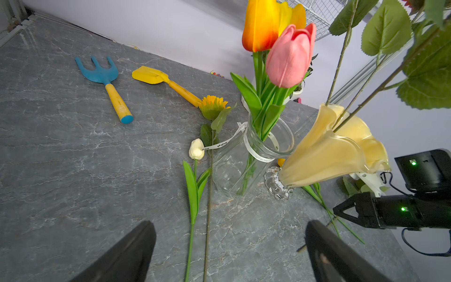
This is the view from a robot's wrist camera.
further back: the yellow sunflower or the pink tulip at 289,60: The yellow sunflower
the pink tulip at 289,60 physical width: 1.2 inches
